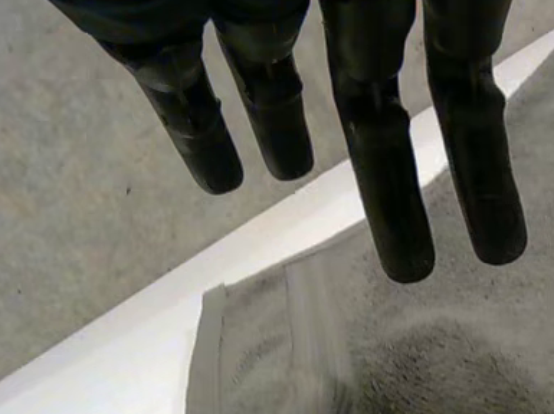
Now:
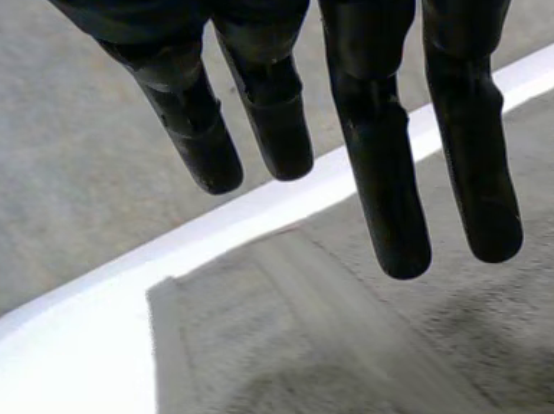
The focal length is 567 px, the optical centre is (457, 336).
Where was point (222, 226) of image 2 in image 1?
[132, 321]
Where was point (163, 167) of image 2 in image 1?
[68, 270]
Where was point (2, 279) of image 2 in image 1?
out of view
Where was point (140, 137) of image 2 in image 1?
[42, 245]
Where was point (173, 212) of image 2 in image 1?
[84, 309]
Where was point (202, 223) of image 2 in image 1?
[113, 318]
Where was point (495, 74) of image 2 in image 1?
hidden
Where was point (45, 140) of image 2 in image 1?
out of view
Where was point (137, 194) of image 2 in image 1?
[46, 298]
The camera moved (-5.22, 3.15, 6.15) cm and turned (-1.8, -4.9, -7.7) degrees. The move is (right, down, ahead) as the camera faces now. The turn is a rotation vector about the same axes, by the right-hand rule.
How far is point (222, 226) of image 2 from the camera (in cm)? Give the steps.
Match in image 1: (132, 321)
Lens distortion: small
With the camera's turn undone = (132, 321) rotated by (1.8, 4.9, 7.7) degrees = (199, 266)
Disparity in y = 266 - 226 = 40 px
Pixels from centre = 266 - 336 = -70 px
Depth = (focal length * move down - pixels from centre * move ahead) / disparity = (567 * 3.15 - (-70) * 6.15) / 40 = (1786.05 - (-430.5)) / 40 = 2216.55 / 40 = 55.4 cm
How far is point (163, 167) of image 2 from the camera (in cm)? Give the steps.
Match in image 1: (68, 270)
Lens distortion: small
With the camera's turn undone = (68, 270) rotated by (1.8, 4.9, 7.7) degrees = (146, 210)
Disparity in y = 210 - 167 = 43 px
Pixels from centre = 210 - 336 = -126 px
Depth = (focal length * move down - pixels from centre * move ahead) / disparity = (567 * 3.15 - (-126) * 6.15) / 43 = (1786.05 - (-774.9)) / 43 = 2560.95 / 43 = 59.6 cm
